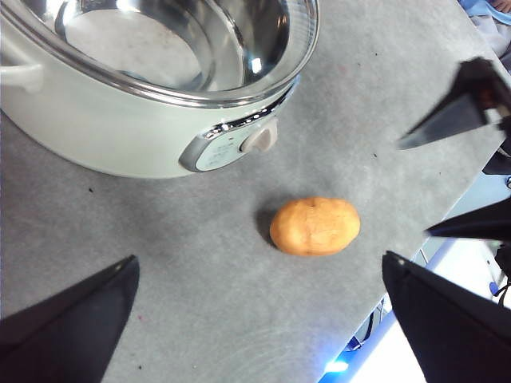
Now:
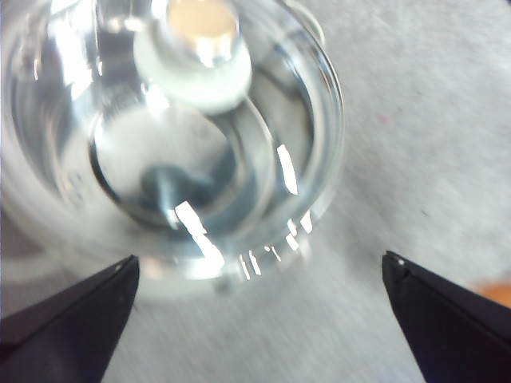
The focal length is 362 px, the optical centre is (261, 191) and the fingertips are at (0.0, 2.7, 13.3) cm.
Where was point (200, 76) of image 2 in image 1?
out of view
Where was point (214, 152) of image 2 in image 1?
[184, 68]
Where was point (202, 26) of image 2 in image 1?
out of view
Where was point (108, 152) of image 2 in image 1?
[78, 33]
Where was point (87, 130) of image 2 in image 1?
[57, 6]
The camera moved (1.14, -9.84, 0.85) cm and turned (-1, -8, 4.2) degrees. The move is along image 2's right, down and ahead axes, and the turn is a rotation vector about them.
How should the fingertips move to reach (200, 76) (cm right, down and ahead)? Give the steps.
In image 1: out of view, so can't triangulate
Estimated depth ≈ 20.2 cm
Right of the camera = (x − centre x) × depth / focal length = (200 − 261) × 20.2 / 362 = -3.4 cm
Down from the camera = (y − centre y) × depth / focal length = (76 − 191) × 20.2 / 362 = -6.4 cm
From the fingertips = (right, down, depth) − fingertips = (-3.4, -6.4, 20.2) − (0.0, 2.7, 13.3) = (-3.4, -9.1, 6.9) cm
Is that point where the fingertips would close? no
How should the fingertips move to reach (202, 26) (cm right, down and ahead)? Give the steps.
In image 1: out of view, so can't triangulate
Estimated depth ≈ 19.7 cm
Right of the camera = (x − centre x) × depth / focal length = (202 − 261) × 19.7 / 362 = -3.2 cm
Down from the camera = (y − centre y) × depth / focal length = (26 − 191) × 19.7 / 362 = -9.0 cm
From the fingertips = (right, down, depth) − fingertips = (-3.2, -9.0, 19.7) − (0.0, 2.7, 13.3) = (-3.2, -11.7, 6.4) cm
Is that point where the fingertips would close? no
